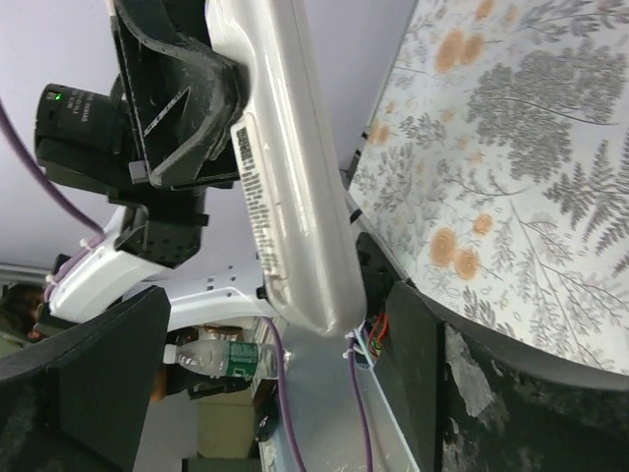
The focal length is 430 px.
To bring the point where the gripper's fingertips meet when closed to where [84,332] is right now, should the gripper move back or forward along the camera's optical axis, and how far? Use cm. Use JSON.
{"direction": "back", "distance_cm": 5.5}

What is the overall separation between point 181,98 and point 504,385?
6.03 inches

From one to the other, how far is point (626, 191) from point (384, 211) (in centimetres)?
30.0

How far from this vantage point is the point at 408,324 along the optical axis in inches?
4.91

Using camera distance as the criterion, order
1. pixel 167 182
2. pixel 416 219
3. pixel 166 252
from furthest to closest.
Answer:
pixel 416 219
pixel 166 252
pixel 167 182

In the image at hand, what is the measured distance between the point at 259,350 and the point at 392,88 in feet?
1.636

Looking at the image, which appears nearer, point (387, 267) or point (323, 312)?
point (323, 312)

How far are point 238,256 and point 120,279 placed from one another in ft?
1.342

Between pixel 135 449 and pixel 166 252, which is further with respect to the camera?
pixel 166 252

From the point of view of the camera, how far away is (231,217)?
2.502 feet

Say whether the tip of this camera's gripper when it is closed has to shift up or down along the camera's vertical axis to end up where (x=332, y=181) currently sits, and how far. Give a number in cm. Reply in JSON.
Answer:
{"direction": "up", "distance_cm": 3.7}

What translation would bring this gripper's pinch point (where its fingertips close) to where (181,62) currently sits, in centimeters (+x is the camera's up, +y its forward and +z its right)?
(9.0, 2.0, -4.1)

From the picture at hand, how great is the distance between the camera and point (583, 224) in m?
0.302

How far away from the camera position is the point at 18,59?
0.564m

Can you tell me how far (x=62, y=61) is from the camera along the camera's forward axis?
0.578 metres

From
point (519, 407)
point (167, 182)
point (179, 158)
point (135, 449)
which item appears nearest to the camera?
point (519, 407)

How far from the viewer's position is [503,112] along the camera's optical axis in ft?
1.276

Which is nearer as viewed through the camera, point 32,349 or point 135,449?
point 32,349

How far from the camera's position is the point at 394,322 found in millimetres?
139

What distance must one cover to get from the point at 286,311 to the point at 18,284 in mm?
791

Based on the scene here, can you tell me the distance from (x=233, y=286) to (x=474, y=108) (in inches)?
12.01

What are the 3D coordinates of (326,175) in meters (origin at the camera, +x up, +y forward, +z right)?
(0.019, 0.132, 0.003)

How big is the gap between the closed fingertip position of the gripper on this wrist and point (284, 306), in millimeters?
5

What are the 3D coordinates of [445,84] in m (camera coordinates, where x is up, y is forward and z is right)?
(0.166, 0.478, 0.142)

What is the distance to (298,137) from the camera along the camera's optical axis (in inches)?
5.03

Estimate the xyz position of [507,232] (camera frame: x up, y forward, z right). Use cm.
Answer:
(0.3, 36.3, 15.8)

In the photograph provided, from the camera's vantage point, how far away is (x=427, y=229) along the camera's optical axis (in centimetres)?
46.8
